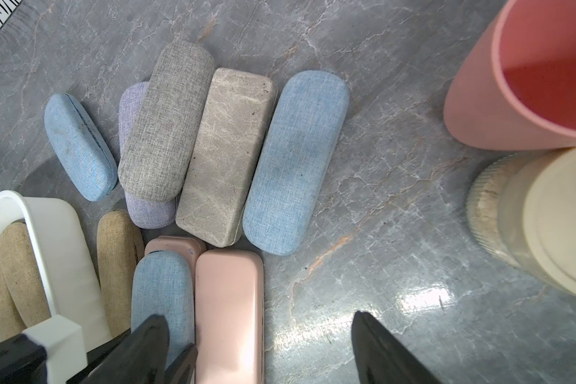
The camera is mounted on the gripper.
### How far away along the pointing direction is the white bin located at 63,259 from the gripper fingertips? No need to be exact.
Roughly 7 in.

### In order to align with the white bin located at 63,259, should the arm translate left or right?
Left, I think.

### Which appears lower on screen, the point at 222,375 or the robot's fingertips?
The point at 222,375 is lower in the shot.

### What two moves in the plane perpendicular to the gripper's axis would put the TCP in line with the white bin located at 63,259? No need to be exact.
Shift 10 in left and 5 in down.

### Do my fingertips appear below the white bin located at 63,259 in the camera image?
Yes.

